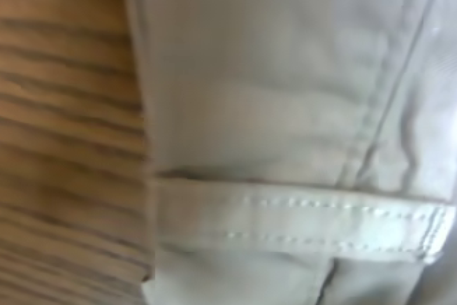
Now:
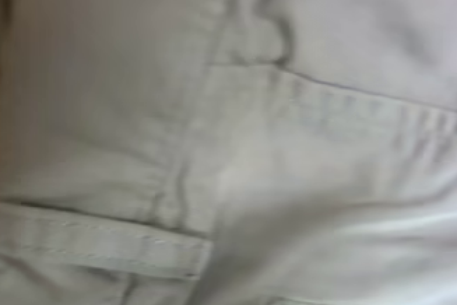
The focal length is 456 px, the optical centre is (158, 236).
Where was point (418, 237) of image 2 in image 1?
out of view
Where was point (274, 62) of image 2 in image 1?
out of view
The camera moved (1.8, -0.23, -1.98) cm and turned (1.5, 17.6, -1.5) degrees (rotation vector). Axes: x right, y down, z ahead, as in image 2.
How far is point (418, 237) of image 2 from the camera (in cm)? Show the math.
Same point in image 1: out of view, so can't triangulate
Depth by eye ≈ 15.3 cm
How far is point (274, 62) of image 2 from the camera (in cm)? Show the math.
Same point in image 1: out of view, so can't triangulate
Depth by eye ≈ 13.6 cm
